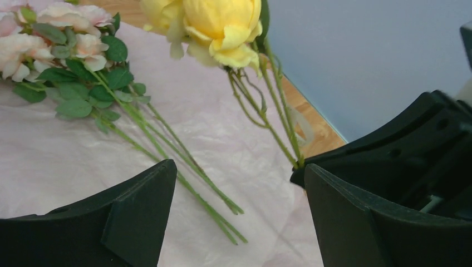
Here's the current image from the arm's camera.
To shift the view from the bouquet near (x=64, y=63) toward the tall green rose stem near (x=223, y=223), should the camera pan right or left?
right
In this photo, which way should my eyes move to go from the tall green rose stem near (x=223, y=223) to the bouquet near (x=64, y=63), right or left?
left
